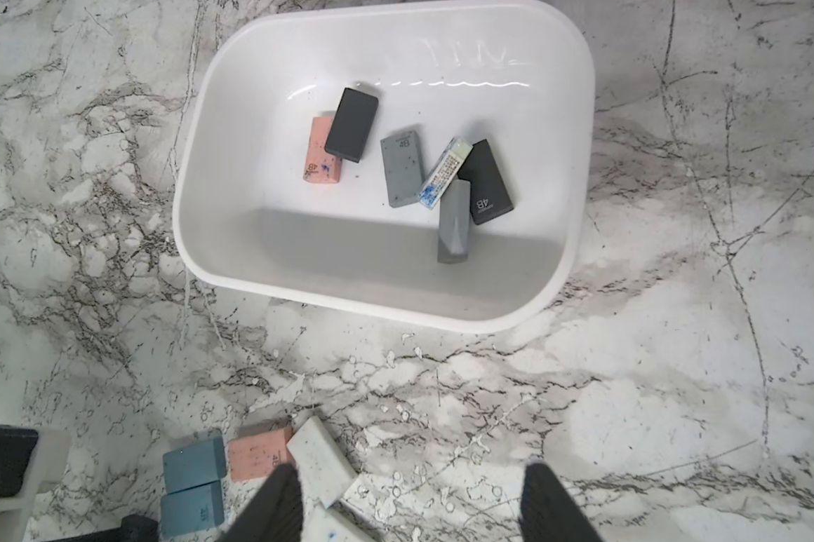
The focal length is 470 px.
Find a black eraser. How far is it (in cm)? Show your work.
Pixel: (357, 108)
Opposite edges: (340, 158), (363, 92)
Size in pixels = √((363 - 340)² + (158 - 92)²) = 70 px
Actual size ≈ 4.5 cm
Depth = focal length × actual size / size in pixels = 470 × 4.5 / 70 = 30.2 cm
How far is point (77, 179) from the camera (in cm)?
44.2
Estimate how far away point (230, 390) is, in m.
0.338
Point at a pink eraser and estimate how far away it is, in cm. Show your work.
Pixel: (320, 166)
Opposite edges: (321, 183), (326, 116)
Size in pixels = √((326 - 321)² + (183 - 116)²) = 67 px
Actual size ≈ 4.6 cm
Depth = focal length × actual size / size in pixels = 470 × 4.6 / 67 = 32.3 cm
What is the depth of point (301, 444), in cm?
30.0
